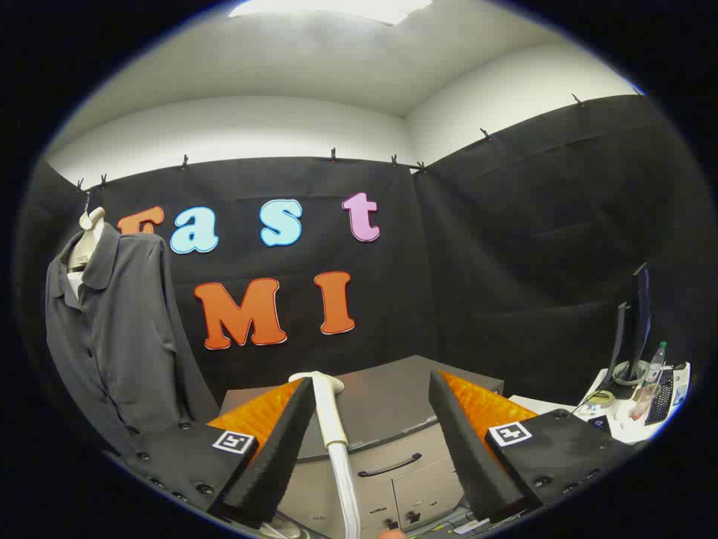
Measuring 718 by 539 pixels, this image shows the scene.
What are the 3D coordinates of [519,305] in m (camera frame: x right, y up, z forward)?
(0.746, -0.188, 0.931)

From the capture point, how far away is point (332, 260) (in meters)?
1.195

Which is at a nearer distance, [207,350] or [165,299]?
[165,299]

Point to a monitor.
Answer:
[636, 321]

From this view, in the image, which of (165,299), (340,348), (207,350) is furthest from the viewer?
(340,348)

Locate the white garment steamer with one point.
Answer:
[333,419]

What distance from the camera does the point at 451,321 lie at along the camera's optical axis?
1273mm

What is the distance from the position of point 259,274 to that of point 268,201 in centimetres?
40.7

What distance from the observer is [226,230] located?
3.159 feet

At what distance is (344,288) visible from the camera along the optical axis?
120.1 cm

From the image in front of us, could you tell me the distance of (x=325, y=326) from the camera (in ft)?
3.684

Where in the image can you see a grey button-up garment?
(112,330)

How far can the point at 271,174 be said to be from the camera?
3.614 feet

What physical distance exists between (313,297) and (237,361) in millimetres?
503

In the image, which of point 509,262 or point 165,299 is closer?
point 165,299

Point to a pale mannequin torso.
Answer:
[88, 236]

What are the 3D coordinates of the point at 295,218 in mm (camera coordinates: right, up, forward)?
(-313, 286, 1124)

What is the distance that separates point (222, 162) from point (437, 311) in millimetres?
1548

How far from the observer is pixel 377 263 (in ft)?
4.231

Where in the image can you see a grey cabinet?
(378,449)

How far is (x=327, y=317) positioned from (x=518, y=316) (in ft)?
3.037

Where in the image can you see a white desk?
(633, 419)

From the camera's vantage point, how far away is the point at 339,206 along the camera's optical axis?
4.059ft
